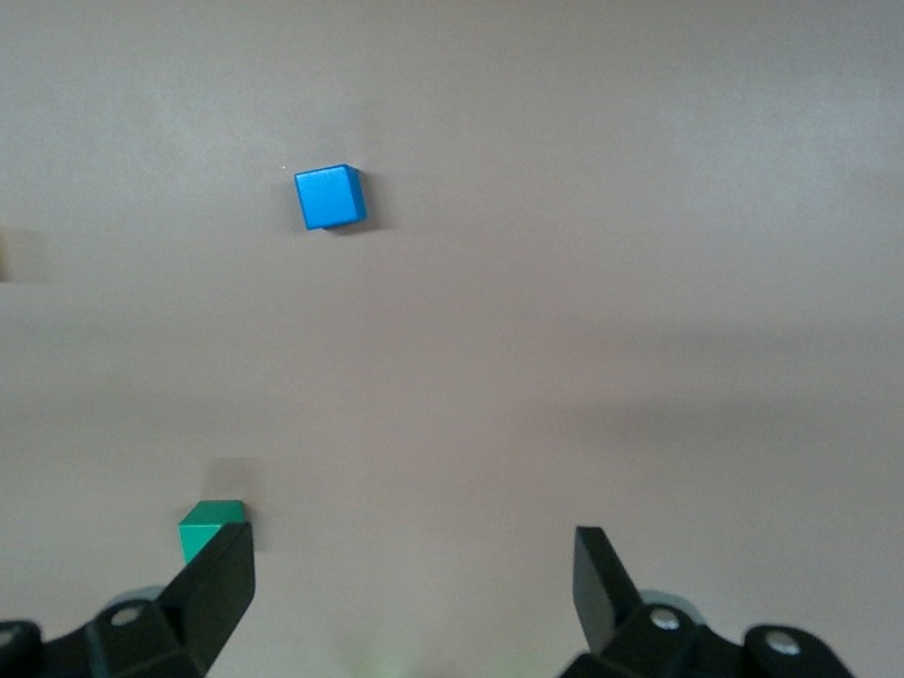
Operator: Depth check: which is nearer the camera, the green block seen at <208, 516> or the blue block seen at <331, 197>?
Robot: Closer: the blue block
Operator: How wide should I open the fingers to get around the blue block seen at <331, 197>?
Robot: Approximately 54 millimetres.
Operator: What's the 3D distance the blue block seen at <331, 197> to the green block seen at <208, 516>?
Robot: Looks like 370 millimetres.
